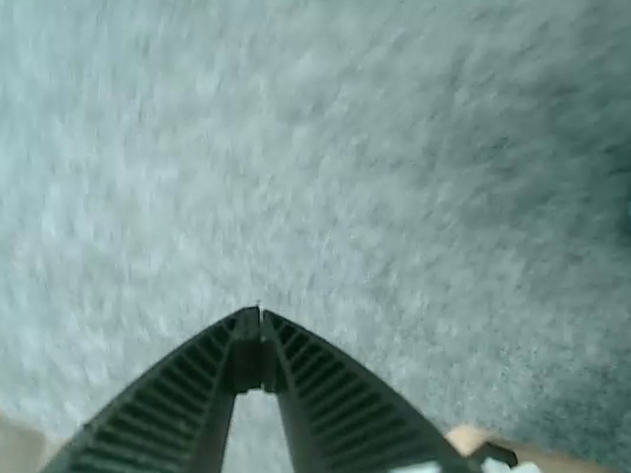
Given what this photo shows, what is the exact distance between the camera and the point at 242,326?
0.12 metres

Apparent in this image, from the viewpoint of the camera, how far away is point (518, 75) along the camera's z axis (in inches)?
8.89

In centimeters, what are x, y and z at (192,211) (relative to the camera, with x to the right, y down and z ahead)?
(-6.1, -1.2, 25.8)

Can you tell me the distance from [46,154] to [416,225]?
189 millimetres

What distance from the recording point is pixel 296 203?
0.25 meters

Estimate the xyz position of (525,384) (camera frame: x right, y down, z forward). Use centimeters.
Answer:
(9.3, 6.5, 24.1)

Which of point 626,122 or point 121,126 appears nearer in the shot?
point 626,122

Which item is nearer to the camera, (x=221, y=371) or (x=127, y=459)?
(x=127, y=459)

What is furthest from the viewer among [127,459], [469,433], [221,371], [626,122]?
[469,433]

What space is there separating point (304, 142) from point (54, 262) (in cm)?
14.7

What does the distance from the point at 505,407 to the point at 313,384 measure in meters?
0.17

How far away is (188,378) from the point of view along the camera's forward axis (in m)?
0.10

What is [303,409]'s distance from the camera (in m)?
0.10

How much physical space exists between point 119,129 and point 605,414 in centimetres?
25.9

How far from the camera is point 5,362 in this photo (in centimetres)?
28.5

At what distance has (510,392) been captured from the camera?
24.2 centimetres

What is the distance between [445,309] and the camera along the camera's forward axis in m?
0.24

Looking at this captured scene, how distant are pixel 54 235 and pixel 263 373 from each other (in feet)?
0.65

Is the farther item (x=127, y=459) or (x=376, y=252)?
(x=376, y=252)

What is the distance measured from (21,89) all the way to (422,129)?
0.658 ft

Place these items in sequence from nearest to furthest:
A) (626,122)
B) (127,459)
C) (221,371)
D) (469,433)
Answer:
(127,459) → (221,371) → (626,122) → (469,433)

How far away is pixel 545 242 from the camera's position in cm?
23.3

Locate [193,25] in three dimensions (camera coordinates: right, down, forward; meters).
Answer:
(-0.057, -0.099, 0.246)
